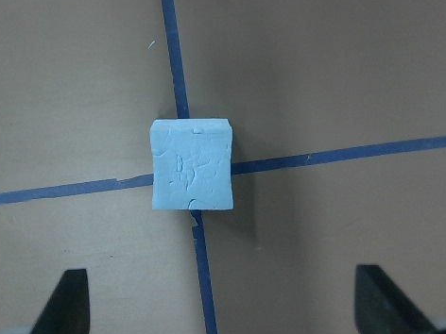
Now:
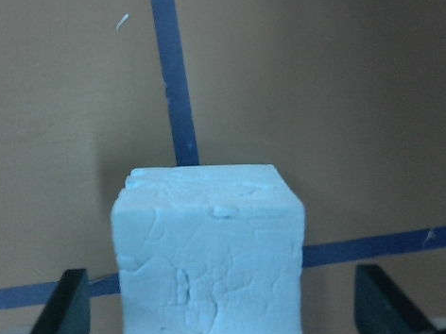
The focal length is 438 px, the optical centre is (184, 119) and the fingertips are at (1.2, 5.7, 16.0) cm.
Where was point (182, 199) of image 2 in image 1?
[180, 127]
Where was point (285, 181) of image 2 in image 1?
[230, 124]
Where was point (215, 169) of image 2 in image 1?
[197, 119]
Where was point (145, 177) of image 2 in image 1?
[162, 121]
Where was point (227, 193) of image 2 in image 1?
[200, 126]
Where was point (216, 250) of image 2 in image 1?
[194, 147]
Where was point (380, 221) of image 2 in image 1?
[283, 149]
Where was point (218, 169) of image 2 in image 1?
[199, 119]
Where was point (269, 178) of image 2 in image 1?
[222, 122]
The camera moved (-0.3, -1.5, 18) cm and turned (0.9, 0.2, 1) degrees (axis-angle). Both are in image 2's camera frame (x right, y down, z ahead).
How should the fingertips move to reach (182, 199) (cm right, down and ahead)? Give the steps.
In image 1: (180, 127)
Lens distortion: small
Corrected for the turn = (180, 127) rotated by (-0.9, -0.2, -1) degrees = (179, 134)
Shift in y = 134 - 199 = -65 px
Pixels from centre = 134 - 119 = 15 px
Depth = (focal length · move down - pixels from centre · move ahead) / shift = (438 · (-1.5) - 15 · 18) / (-65) = (-657 - 270) / (-65) = -927 / (-65) = 14.3 cm
Right of the camera = (x - centre x) · depth / focal length = (182 - 184) · 14.3 / 438 = -0.1 cm
Down from the camera = (y - centre y) · depth / focal length = (199 - 119) · 14.3 / 438 = 2.6 cm
From the fingertips = (right, down, depth) - fingertips = (-0.1, 2.6, 14.3) - (1.2, 5.7, 16.0) = (-1.3, -3.1, -1.7) cm
Would the fingertips close on that exact spot? no
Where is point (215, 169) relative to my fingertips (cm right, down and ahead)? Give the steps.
In image 1: (197, 119)
Lens distortion: small
Corrected for the turn = (197, 119) rotated by (-0.9, -0.2, -1) degrees = (196, 126)
Shift in y = 126 - 169 = -43 px
Pixels from centre = 126 - 119 = 7 px
Depth = (focal length · move down - pixels from centre · move ahead) / shift = (438 · (-1.5) - 7 · 18) / (-43) = (-657 - 126) / (-43) = -783 / (-43) = 18.2 cm
Right of the camera = (x - centre x) · depth / focal length = (215 - 184) · 18.2 / 438 = 1.3 cm
Down from the camera = (y - centre y) · depth / focal length = (169 - 119) · 18.2 / 438 = 2.1 cm
From the fingertips = (right, down, depth) - fingertips = (1.3, 2.1, 18.2) - (1.2, 5.7, 16.0) = (0.1, -3.6, 2.2) cm
Would the fingertips close on that exact spot? no
